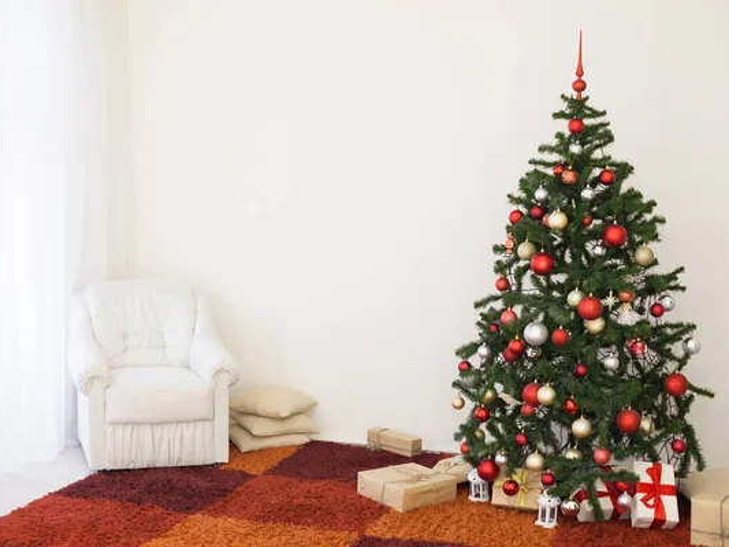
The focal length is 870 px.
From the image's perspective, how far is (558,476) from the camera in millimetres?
3441

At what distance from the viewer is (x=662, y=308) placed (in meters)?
3.59

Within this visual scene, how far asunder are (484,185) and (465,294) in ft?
1.89

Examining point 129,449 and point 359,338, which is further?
point 359,338

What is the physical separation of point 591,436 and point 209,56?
3001 mm

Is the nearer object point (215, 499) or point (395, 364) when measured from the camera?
point (215, 499)

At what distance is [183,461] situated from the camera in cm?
410

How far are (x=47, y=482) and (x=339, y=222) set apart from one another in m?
1.98

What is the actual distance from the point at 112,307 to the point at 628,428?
2654 mm

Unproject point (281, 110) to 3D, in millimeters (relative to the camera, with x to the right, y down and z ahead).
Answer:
(-465, -911, 4847)

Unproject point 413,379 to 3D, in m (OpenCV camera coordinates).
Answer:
(0.26, 0.57, 4.67)

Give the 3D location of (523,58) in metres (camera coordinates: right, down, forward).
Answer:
(0.80, -1.09, 4.43)

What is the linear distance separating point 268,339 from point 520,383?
1800 mm

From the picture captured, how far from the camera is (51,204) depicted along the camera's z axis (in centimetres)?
437

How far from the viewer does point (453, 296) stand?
458cm

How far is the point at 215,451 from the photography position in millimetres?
4151

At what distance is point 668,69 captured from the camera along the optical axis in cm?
423

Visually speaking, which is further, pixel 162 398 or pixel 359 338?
pixel 359 338

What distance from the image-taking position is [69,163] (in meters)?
4.55

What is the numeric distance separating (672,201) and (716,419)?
107cm

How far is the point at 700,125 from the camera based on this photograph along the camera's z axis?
4.20m
